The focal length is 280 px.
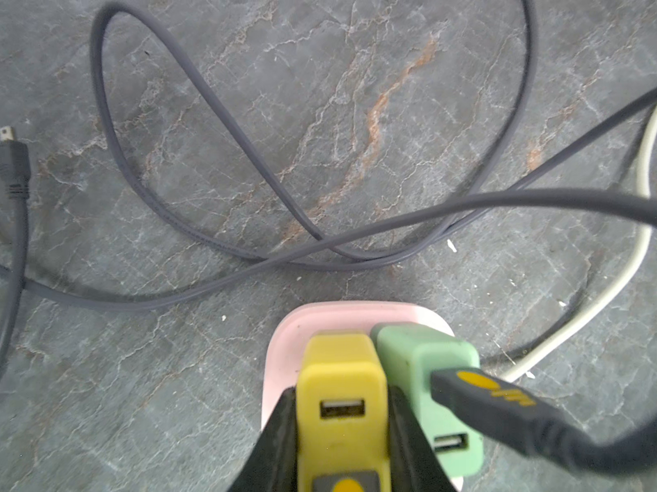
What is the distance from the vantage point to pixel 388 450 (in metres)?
0.077

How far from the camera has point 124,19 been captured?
176mm

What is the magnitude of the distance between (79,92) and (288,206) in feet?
0.452

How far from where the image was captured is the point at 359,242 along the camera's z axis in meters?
0.169

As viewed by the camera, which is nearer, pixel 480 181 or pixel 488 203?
pixel 488 203

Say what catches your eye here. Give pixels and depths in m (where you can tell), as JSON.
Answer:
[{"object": "dark plug", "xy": [490, 401]}, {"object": "pink power strip", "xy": [293, 340]}, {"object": "yellow charger", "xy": [341, 395], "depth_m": 0.077}, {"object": "free small plug", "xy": [13, 165]}, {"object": "green charger", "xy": [425, 361], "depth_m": 0.097}]

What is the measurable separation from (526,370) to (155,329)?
22.2 centimetres

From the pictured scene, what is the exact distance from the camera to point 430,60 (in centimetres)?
18.5

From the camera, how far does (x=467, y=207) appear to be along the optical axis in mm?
163

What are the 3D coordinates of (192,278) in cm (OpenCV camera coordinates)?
(-7.7, 1.7, 16.2)

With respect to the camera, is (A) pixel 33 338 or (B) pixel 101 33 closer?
(A) pixel 33 338

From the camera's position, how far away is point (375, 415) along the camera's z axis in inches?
3.02

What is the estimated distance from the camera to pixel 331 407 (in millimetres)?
78

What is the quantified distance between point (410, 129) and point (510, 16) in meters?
0.116

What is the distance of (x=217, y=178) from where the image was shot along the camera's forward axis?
0.169m

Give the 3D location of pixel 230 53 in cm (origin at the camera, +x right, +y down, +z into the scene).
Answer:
(-6.1, -11.4, 17.8)

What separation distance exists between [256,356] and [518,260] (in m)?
0.174
